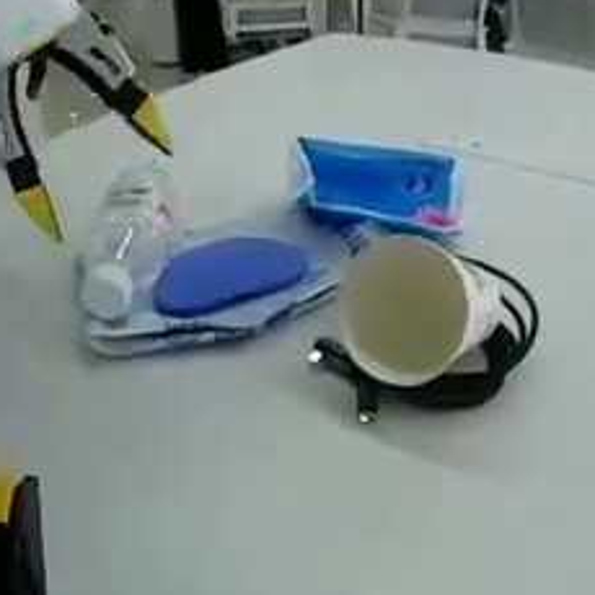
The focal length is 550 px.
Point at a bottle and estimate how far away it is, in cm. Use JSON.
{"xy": [125, 252], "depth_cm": 33.9}
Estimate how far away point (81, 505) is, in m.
0.225
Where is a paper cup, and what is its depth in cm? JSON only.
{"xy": [417, 309], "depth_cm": 25.6}
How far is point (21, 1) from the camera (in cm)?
23.8
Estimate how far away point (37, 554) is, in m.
0.080
